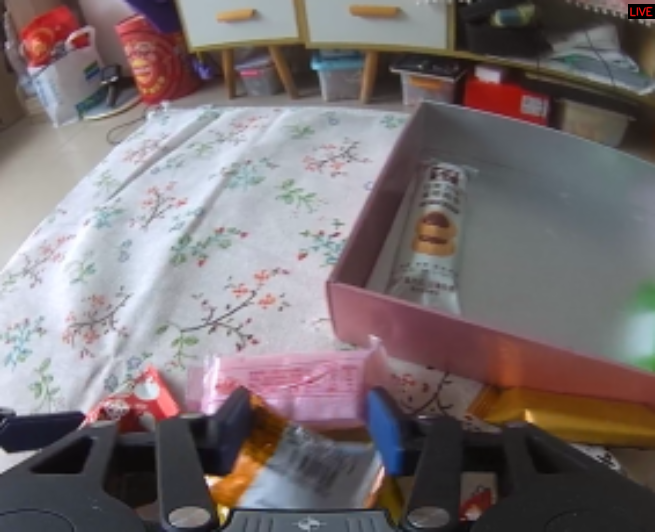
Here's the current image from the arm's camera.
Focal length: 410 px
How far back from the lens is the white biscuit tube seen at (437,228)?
~0.219 metres.
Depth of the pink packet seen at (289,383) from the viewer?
~0.164 metres.
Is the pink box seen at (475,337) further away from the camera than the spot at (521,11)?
No.
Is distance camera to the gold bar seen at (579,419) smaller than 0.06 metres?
No.
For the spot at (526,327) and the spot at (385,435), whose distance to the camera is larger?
The spot at (526,327).
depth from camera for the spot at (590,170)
~0.269 metres.
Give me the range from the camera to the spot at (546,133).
~0.268 metres.
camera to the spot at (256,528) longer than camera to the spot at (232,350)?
No.
